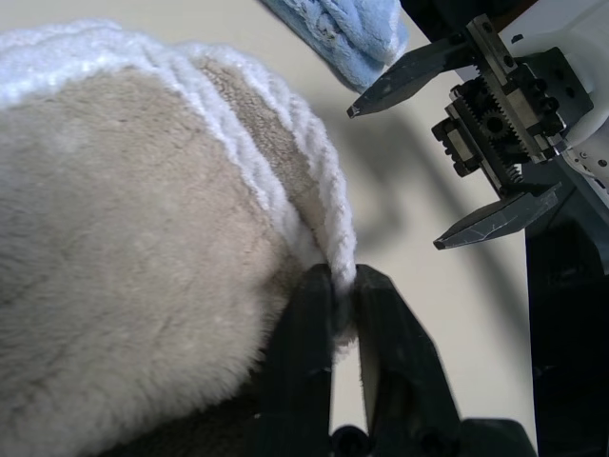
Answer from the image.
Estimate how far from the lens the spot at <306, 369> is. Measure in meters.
approx. 0.096 m
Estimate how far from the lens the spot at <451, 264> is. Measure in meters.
approx. 0.326 m
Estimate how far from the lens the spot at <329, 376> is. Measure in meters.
approx. 0.096 m
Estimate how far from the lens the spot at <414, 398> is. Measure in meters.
approx. 0.088 m
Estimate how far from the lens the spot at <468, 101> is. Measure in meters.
approx. 0.214 m
